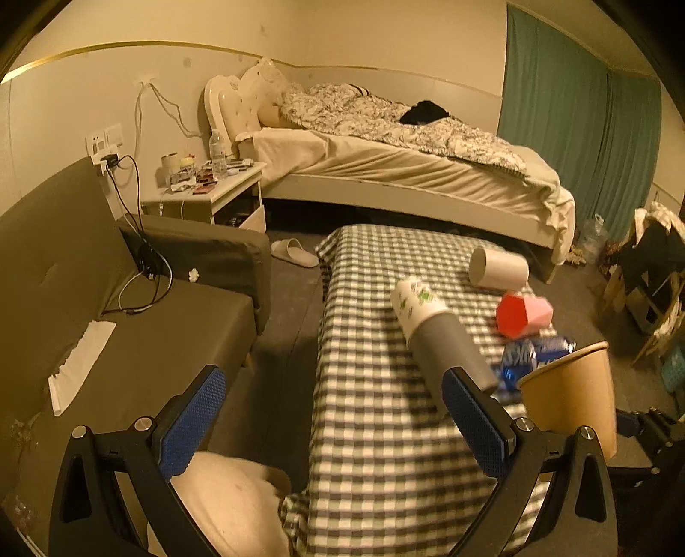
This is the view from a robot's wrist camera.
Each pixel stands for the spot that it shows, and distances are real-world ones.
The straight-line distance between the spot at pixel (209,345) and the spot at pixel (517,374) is 23.2 inches.
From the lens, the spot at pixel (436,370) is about 9.5 inches away.
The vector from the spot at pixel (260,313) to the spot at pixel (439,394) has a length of 24.3 inches.
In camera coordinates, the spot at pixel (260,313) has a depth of 29.9 inches.
